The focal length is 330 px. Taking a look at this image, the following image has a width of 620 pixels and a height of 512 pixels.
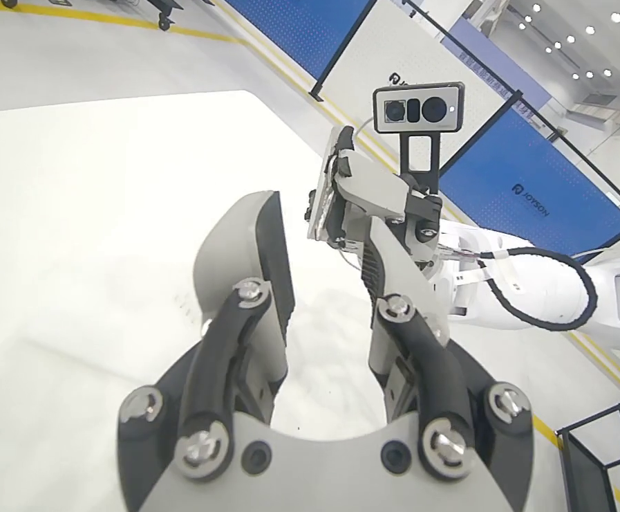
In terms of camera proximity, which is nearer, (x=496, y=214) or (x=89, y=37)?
(x=89, y=37)

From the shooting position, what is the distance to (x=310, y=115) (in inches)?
107.90

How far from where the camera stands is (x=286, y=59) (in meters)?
3.06

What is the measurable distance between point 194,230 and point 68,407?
208mm

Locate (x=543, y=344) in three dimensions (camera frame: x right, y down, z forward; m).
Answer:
(1.827, 0.699, 2.462)

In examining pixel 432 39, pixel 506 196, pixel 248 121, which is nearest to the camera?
pixel 248 121

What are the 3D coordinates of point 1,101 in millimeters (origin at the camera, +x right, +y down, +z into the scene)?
(-1120, -552, 1153)

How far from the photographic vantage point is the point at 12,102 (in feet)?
3.86

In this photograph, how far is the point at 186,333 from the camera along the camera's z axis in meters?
0.32

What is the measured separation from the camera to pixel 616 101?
4908 millimetres

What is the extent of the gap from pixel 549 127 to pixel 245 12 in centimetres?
290.4

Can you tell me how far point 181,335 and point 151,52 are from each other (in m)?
2.19

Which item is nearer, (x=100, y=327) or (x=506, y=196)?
(x=100, y=327)

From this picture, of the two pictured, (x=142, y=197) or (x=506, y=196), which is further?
(x=506, y=196)

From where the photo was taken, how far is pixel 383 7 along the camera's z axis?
2.52 meters

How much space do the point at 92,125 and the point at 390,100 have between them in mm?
359

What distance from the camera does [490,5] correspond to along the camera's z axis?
4660 mm

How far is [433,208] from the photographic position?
0.19 m

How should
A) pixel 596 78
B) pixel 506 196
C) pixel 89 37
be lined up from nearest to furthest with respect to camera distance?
1. pixel 89 37
2. pixel 506 196
3. pixel 596 78

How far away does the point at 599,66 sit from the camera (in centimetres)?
486.1

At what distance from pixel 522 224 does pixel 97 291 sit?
3250 millimetres

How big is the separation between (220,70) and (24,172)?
236.4 centimetres

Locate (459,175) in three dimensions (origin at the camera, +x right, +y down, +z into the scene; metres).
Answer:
(1.334, -0.716, 2.806)
